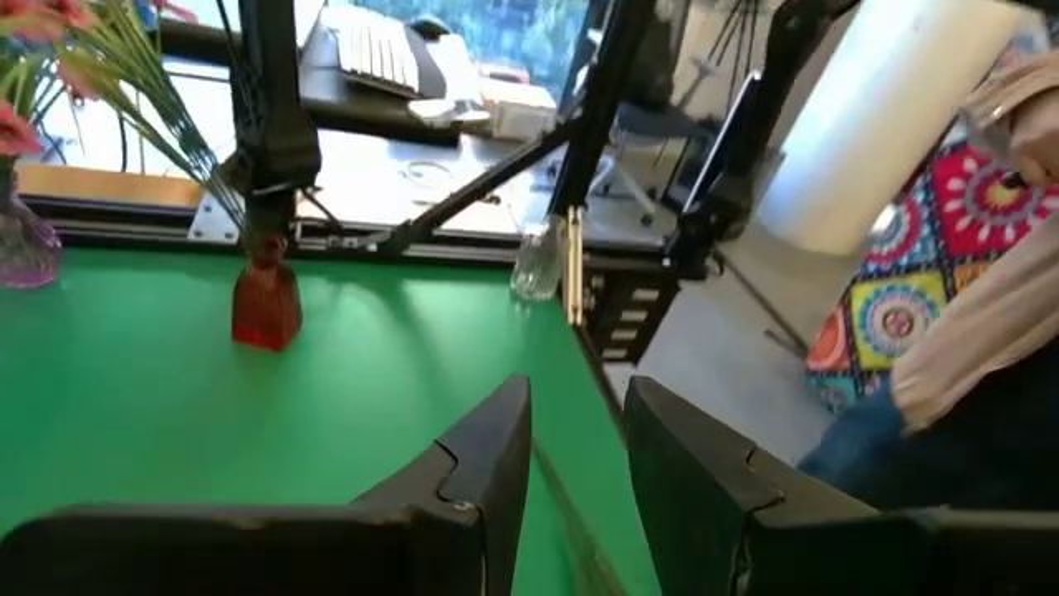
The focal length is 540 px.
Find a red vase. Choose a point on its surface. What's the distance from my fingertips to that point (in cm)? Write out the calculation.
Where the fingertips would meet: at (584, 396), depth ≈ 11.0 cm
Red vase: at (267, 303), depth ≈ 51.1 cm
Ahead = object depth − fingertip depth = 51.1 − 11.0 = 40.1 cm
Right of the fingertips ≈ -26.6 cm
Down from the fingertips ≈ -1.8 cm
Distance = √(ahead² + right² + down²) = √(40.1² + (-26.6)² + (-1.8)²) = 48.2 cm
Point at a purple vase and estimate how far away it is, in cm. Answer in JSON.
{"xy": [30, 247], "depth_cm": 49.7}
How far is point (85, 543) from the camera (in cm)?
3.6
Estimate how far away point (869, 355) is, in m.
1.803
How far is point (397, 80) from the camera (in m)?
0.947
